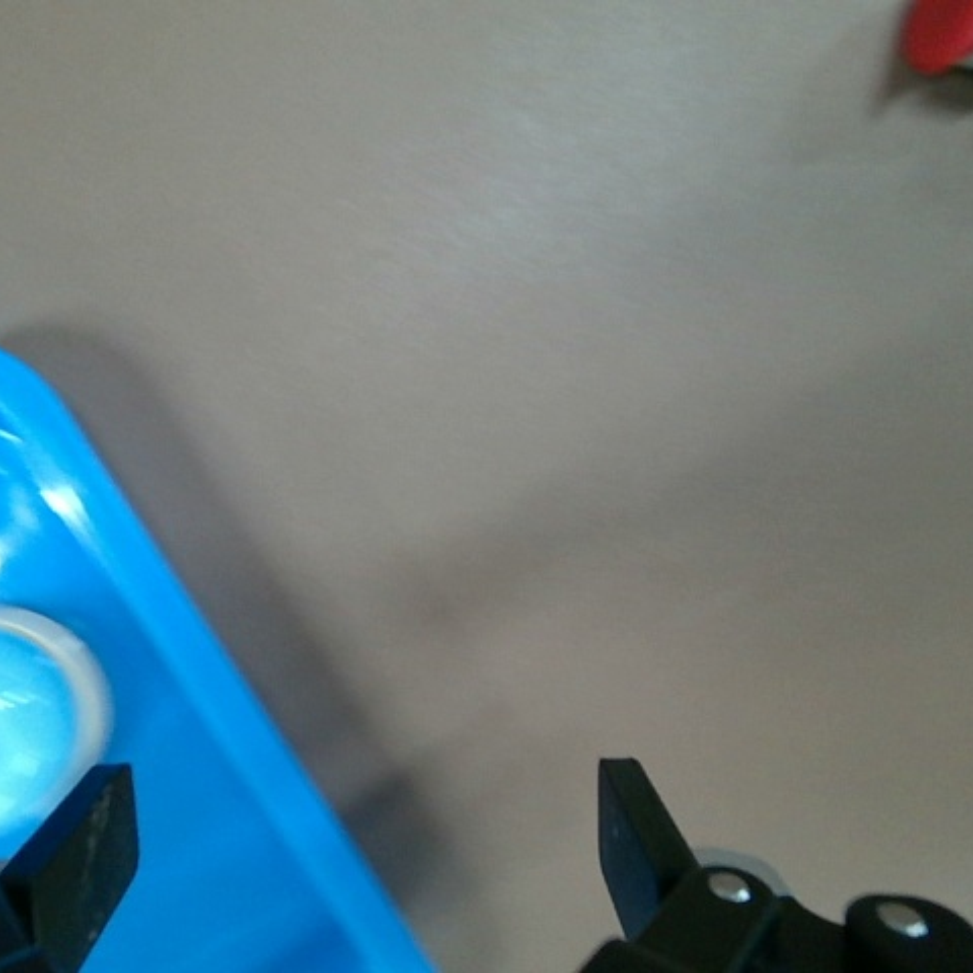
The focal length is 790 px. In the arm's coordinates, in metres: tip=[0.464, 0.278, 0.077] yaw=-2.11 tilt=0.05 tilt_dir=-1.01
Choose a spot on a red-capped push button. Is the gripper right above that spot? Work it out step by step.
Red-capped push button: pixel (947, 31)
Where the gripper would land: (375, 660)
Gap right in the image: about 0.167 m
Gap up in the image: about 0.185 m
Image right, in the arm's axes = (cos(yaw), sin(yaw)) = (cos(-2.11), sin(-2.11)) = (-0.513, -0.858)
Image up, in the arm's axes = (-sin(yaw), cos(yaw)) = (0.858, -0.513)
Move = gap right * image right + gap up * image up = 0.167 * (-0.513, -0.858) + 0.185 * (0.858, -0.513) = (0.073, -0.238) m
Goal = tip + move = (0.464, 0.278) + (0.073, -0.238) = (0.537, 0.040) m
Distance to move = sqrt(0.073^2 + (-0.238)^2) = 0.249 m
Lined up (within 0.02 m)? 0.249 >= 0.02, so no
